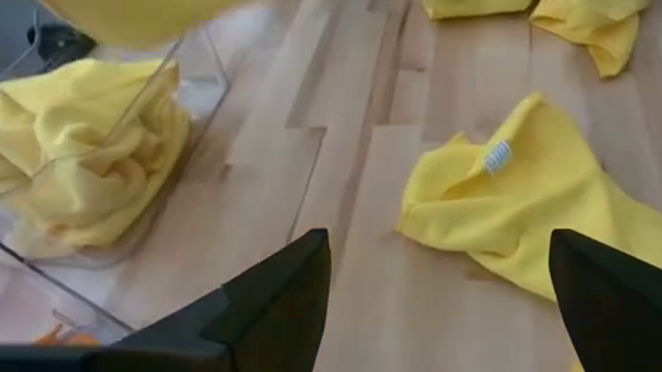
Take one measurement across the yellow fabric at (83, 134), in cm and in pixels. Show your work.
True size ≈ 16.1 cm
Endpoints: (10, 208), (155, 62)
Size in the image = sqrt((155 - 10)^2 + (208 - 62)^2) = 206 px
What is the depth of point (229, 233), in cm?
36.3
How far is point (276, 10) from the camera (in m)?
0.57
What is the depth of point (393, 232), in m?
0.34
